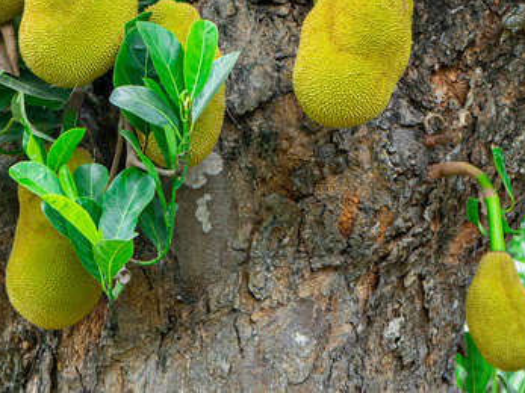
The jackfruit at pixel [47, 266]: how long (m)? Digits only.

0.29

